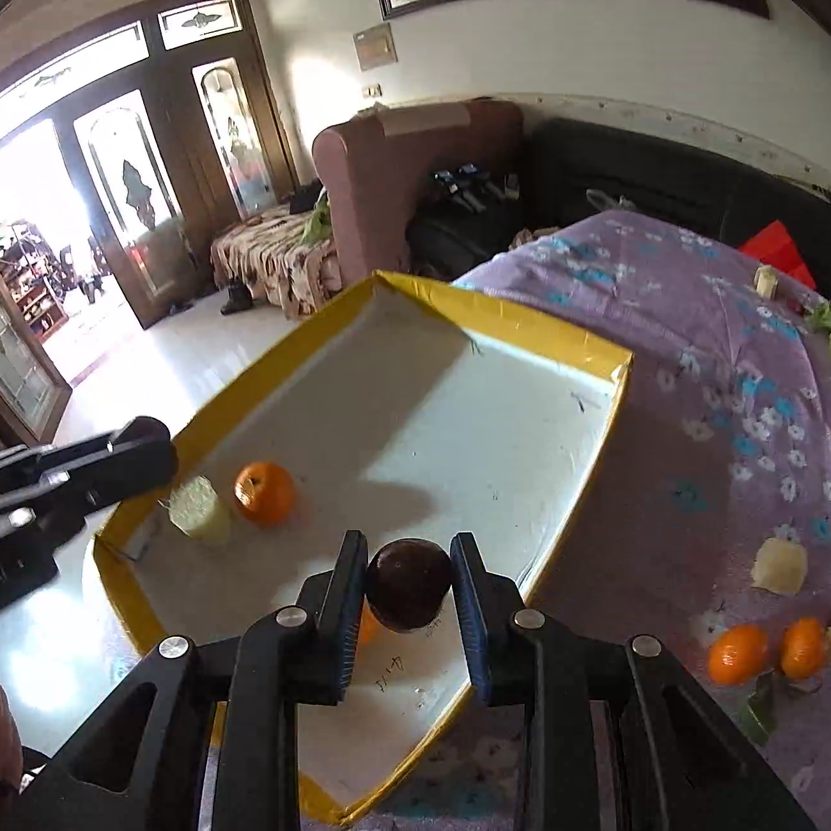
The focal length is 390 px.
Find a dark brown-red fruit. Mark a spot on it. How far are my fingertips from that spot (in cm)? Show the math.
Where the fingertips would meet: at (408, 549), depth ≈ 12.9 cm
Dark brown-red fruit: at (409, 583), depth ≈ 9.8 cm
Forward = object depth − fingertip depth = 9.8 − 12.9 = -3.1 cm
Right of the fingertips ≈ 0.0 cm
Down from the fingertips ≈ 0.1 cm
Straight-line distance = √(forward² + right² + down²) = √((-3.1)² + 0.0² + 0.1²) = 3.1 cm
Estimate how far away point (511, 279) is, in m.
0.351
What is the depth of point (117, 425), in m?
1.663
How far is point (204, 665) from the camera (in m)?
0.062
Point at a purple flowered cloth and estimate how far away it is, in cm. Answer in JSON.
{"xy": [730, 397], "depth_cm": 22.7}
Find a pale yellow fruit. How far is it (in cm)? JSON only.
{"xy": [198, 510], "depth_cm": 19.8}
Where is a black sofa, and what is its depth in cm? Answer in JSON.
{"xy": [667, 186], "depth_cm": 91.1}
